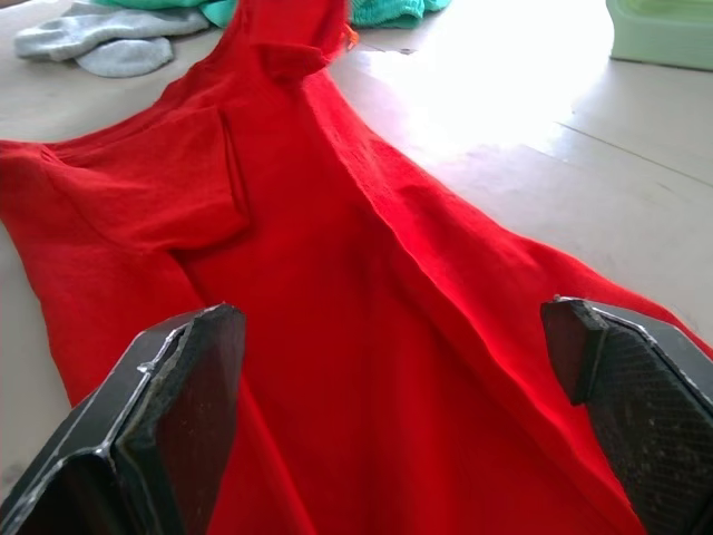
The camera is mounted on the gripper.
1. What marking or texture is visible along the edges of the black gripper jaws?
The edges of the jaws look scuffed and worn, with pale marks.
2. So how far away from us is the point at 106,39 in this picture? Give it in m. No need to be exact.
It's 0.38 m away.
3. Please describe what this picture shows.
A red short-sleeved garment lies on a pale, shiny surface between two dark gripper jaws, with grey and green fabric items and part of a light green plastic object in the background.
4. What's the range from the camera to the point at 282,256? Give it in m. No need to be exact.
It's about 0.19 m away.
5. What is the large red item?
It is a garment that appears to be a short-sleeved shirt.
